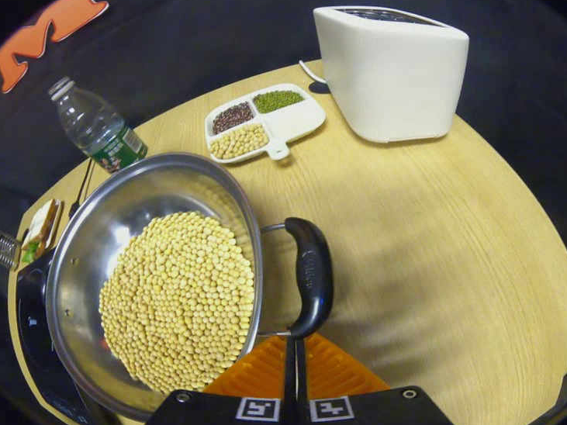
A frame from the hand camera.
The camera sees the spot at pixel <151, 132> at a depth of 41.0 cm.
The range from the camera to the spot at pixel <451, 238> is 16.3 cm.
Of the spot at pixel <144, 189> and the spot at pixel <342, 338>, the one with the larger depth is the spot at pixel <144, 189>.
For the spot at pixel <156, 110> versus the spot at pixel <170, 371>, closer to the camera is the spot at pixel <170, 371>.
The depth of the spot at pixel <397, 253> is 16.9 cm.
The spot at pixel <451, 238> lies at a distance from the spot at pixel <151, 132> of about 50.2 cm.
